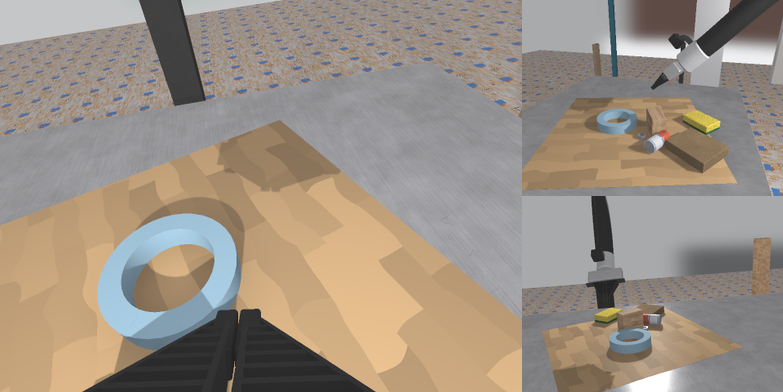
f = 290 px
> At what distance from the camera does point (487, 344) appear in inches? Round it.
8
> Tell me the distance between the camera and point (177, 209). [inches] Round it.
12
> Determine whether point (221, 109) is positioned at a distance of less than 7 inches from the camera. Write 1 for yes and 0 for no.
0
> how much further is point (413, 81) than point (497, 129) from the cam
[inches] Round it.
4
> Guess how far point (301, 187) is from the lens. [inches] Round it.
12
> How far into the scene is point (57, 163), counting from the camera in inches? Round it.
16
> what's the real distance point (413, 81) to point (57, 163)
[inches] Round it.
22
